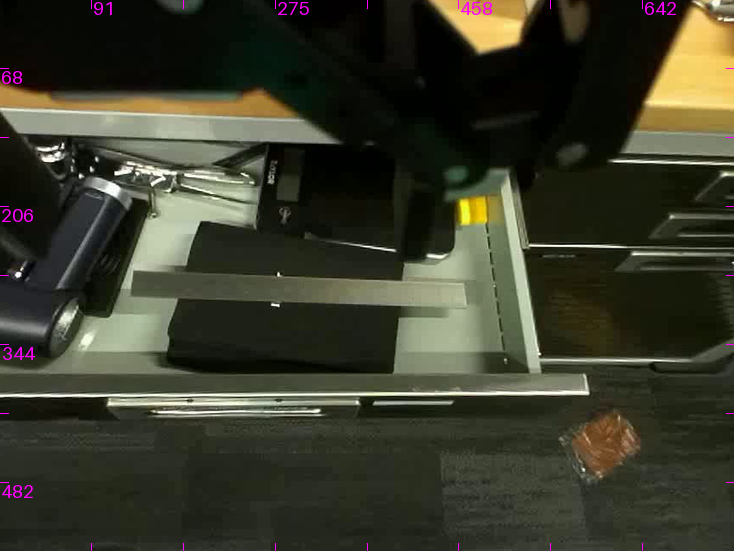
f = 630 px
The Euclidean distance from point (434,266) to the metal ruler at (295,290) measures 15.4 cm.
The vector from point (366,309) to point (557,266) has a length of 40.0 cm.
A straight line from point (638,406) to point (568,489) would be 28.0 cm long.
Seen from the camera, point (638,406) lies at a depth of 153.6 cm.
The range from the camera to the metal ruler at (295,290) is 57.5 cm.
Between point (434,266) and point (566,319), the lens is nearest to point (434,266).
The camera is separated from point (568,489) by 142.8 cm.
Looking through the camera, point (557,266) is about 89.0 cm away.
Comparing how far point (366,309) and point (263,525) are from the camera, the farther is point (263,525).
